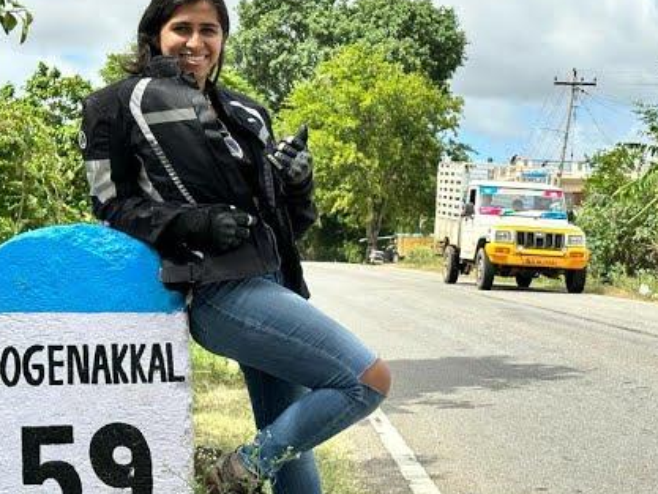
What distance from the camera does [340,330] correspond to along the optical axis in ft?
10.9

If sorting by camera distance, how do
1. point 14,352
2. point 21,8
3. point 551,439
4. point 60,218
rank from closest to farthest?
1. point 14,352
2. point 21,8
3. point 60,218
4. point 551,439

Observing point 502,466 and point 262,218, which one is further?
point 502,466

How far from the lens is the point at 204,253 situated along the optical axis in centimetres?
324

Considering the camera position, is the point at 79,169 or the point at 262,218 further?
the point at 79,169

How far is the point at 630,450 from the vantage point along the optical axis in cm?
670

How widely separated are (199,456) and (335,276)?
1021 inches

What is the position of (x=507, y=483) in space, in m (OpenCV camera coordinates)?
(0.94, 1.25, 5.90)

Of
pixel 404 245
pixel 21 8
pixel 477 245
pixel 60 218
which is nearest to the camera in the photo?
pixel 21 8

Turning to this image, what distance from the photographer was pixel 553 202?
81.2ft

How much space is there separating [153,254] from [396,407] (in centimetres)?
534

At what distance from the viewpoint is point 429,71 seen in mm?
59743

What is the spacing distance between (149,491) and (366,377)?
73 centimetres

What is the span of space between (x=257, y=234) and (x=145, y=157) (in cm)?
40

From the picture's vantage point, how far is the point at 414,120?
5374 cm

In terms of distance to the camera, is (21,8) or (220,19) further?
(21,8)

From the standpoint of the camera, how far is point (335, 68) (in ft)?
174

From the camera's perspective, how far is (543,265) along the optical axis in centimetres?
2335

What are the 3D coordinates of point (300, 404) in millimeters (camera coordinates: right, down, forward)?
(-84, 466, 3322)

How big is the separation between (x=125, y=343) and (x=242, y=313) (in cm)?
36

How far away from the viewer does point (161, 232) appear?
321 cm

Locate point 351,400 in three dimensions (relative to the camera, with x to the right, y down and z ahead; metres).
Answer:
(0.06, 0.45, 3.30)

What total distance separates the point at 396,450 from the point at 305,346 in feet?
12.1
